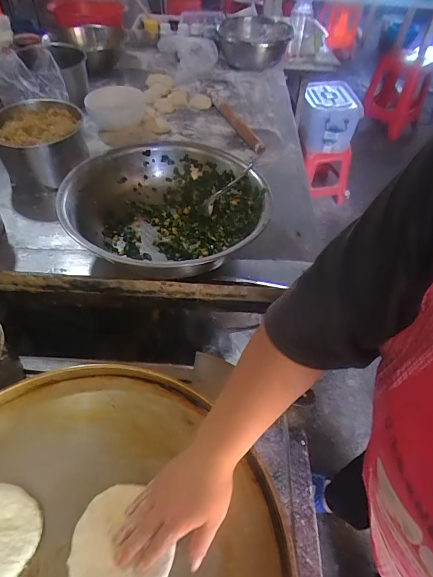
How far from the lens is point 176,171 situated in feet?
2.766

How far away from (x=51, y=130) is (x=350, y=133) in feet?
4.420

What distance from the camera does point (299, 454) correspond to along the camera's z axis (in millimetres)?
576

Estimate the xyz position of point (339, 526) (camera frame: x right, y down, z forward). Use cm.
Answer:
(36.3, 70.2, 110.9)

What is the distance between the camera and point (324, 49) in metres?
1.600

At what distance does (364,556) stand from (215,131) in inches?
49.78

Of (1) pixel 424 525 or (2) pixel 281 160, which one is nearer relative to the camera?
(1) pixel 424 525

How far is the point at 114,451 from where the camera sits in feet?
1.747

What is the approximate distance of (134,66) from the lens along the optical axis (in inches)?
53.12

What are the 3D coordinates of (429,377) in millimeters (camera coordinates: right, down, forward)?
(157, 66, 278)

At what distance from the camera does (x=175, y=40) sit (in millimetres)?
1505

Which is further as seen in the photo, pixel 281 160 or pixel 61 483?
pixel 281 160

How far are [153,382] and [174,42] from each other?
1.428m

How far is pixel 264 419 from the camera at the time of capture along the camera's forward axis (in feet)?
1.384

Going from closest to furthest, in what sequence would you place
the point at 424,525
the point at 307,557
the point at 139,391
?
the point at 424,525 → the point at 307,557 → the point at 139,391

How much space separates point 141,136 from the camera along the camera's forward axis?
1068 mm

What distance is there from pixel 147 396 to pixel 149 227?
36.4 cm

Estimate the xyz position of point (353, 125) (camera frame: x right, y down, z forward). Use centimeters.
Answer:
(61.5, -73.0, 168.3)

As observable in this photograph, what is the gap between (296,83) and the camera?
4.986 feet

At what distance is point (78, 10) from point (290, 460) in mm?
1747

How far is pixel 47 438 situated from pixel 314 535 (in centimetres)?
39.2

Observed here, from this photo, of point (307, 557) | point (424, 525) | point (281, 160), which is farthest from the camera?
point (281, 160)

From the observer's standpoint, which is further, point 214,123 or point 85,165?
point 214,123
